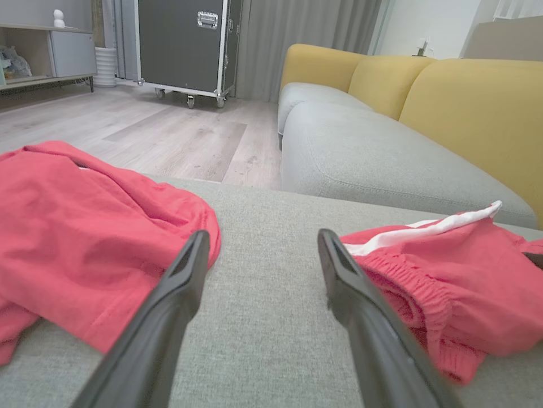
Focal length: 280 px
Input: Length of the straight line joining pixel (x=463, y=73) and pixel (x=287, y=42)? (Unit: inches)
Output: 100.9in.
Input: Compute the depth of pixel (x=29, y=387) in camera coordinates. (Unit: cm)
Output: 13.0cm.
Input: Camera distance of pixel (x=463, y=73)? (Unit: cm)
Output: 111.0cm.
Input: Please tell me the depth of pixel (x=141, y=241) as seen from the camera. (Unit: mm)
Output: 184mm.
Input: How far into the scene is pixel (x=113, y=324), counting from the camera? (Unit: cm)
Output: 15.4cm.
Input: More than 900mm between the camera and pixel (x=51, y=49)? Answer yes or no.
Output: Yes.
